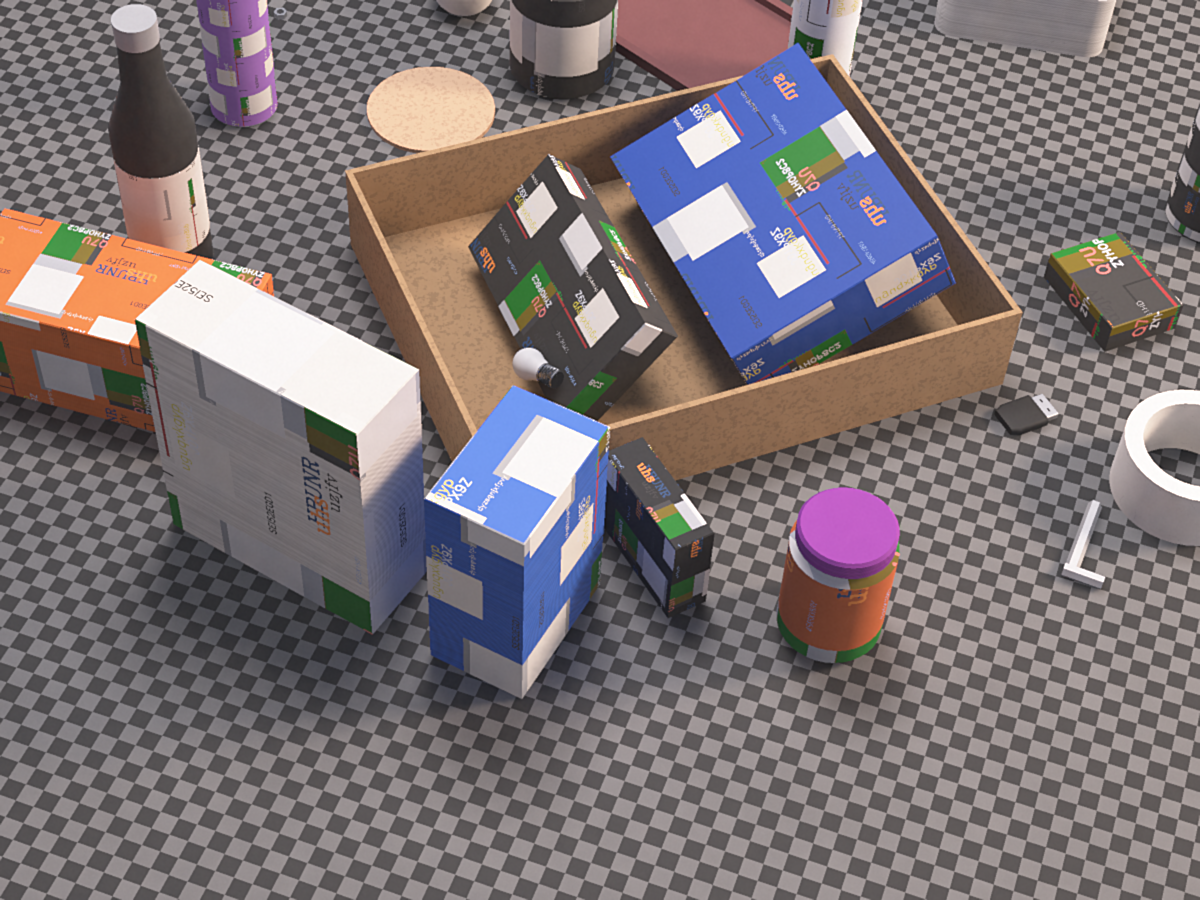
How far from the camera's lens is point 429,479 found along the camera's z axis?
143.7cm

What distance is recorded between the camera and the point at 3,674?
51.97 inches

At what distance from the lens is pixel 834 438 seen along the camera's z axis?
4.839ft

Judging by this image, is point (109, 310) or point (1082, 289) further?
point (1082, 289)

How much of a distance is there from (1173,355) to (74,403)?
0.80 metres

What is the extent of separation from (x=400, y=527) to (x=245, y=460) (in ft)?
0.35

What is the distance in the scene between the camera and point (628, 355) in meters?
1.42

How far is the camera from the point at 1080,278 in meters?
1.55

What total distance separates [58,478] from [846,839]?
587 millimetres

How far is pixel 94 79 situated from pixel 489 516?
68.6cm

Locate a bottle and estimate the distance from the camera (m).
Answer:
(155,144), 1.434 m

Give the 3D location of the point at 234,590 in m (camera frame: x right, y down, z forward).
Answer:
(-0.241, 0.093, 1.369)

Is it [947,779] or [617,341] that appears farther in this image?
[617,341]

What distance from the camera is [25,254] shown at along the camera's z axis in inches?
56.72

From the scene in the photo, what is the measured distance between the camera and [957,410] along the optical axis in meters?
1.50

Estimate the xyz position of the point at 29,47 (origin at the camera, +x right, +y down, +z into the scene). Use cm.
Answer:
(-47.1, -33.3, 171.8)

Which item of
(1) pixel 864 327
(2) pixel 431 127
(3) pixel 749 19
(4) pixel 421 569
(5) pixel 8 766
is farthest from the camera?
(3) pixel 749 19

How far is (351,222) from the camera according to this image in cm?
155.7
